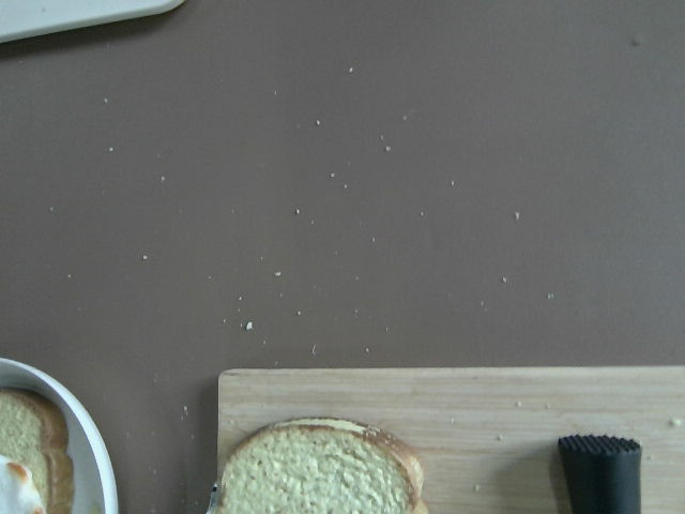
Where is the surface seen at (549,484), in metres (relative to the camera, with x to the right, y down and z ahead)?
(0.096, 0.106, 0.229)

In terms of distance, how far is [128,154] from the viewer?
13.67 inches

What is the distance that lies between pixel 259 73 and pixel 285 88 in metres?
0.02

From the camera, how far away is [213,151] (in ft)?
1.08

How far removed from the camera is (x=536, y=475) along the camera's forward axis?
23.1 cm

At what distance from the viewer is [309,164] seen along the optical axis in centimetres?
30.9

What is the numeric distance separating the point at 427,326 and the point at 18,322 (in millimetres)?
289

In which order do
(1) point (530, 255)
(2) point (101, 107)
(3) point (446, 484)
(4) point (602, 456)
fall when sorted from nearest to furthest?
(4) point (602, 456)
(3) point (446, 484)
(1) point (530, 255)
(2) point (101, 107)

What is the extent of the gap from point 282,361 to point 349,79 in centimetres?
17.9

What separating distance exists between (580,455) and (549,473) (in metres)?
0.03

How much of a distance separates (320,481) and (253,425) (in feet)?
0.18

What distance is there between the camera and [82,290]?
34.1 cm

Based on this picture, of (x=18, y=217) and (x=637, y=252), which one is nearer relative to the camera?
(x=637, y=252)

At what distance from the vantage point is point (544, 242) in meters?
0.27

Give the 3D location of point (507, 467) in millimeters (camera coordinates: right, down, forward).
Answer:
(78, 101, 235)

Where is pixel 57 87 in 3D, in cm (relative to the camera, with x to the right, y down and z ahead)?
(-21.8, -12.8, 37.5)

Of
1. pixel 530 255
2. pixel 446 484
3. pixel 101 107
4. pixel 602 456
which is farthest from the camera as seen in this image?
pixel 101 107

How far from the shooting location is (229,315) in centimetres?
30.8

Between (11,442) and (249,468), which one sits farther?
(11,442)

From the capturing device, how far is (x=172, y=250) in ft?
1.07

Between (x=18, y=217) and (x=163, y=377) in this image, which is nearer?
(x=163, y=377)

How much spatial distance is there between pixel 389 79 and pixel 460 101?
46mm

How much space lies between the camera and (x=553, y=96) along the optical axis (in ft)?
0.91
